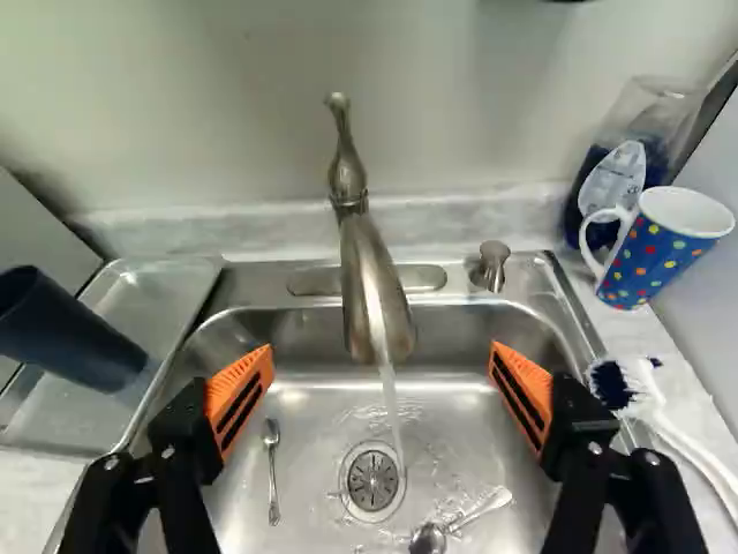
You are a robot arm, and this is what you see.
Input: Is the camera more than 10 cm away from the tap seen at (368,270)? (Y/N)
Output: Y.
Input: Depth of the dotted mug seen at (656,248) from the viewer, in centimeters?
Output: 29.5 cm.
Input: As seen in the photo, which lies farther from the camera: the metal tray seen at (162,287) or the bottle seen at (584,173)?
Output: The metal tray.
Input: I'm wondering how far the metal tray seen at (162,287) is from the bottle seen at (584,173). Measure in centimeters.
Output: 69.1 cm.
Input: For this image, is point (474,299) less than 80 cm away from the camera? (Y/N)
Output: Y.
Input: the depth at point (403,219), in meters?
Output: 0.462 m.
